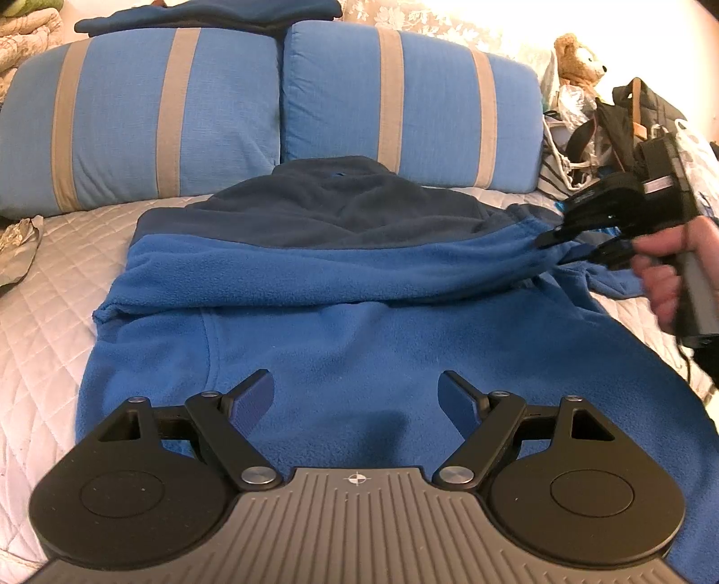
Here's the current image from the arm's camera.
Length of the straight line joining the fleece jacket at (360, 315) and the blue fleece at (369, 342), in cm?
2.2 centimeters
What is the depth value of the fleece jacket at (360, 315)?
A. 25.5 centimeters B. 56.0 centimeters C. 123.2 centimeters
A
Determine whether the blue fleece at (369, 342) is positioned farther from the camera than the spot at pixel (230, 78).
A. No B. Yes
A
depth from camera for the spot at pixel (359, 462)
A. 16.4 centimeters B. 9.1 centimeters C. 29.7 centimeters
A
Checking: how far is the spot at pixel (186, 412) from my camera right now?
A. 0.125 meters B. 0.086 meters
B
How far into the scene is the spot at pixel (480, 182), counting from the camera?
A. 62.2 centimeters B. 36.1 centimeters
A
